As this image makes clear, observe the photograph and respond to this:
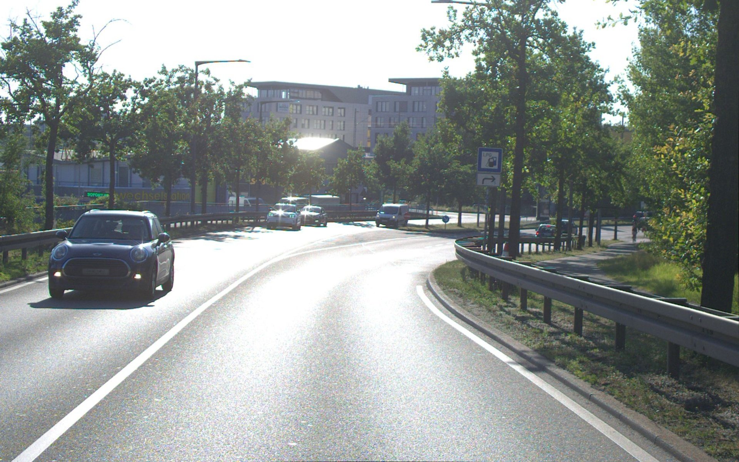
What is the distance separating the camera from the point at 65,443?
8515 mm

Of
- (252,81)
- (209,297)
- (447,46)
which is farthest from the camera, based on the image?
(252,81)

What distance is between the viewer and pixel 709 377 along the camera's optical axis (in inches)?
466

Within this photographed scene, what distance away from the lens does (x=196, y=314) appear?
18545mm

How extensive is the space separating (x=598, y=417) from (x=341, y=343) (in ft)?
17.9

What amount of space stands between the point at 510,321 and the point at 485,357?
149 inches

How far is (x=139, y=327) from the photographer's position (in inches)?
646

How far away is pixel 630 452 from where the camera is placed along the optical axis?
27.4 ft

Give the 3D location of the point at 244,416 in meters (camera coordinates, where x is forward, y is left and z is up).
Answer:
(9.82, 0.91, -1.41)

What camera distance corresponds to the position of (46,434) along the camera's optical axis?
350 inches

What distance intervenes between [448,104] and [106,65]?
9.70 meters

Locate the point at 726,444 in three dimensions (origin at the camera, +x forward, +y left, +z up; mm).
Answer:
(8318, -2269, -1369)

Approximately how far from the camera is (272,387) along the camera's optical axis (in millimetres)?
11436

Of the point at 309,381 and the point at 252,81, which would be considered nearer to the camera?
the point at 309,381

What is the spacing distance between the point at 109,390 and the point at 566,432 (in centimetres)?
395

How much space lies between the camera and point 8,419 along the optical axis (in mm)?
9605

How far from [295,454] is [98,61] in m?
30.4

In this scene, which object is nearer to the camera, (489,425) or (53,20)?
(489,425)

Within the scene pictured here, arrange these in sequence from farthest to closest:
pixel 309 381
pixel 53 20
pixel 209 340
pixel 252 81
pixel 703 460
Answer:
1. pixel 252 81
2. pixel 53 20
3. pixel 209 340
4. pixel 309 381
5. pixel 703 460

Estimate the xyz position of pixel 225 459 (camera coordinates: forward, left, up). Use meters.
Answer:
(8.02, 0.86, -1.41)

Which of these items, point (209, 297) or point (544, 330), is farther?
point (209, 297)

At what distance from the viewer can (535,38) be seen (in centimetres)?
2386

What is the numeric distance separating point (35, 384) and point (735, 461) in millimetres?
6197
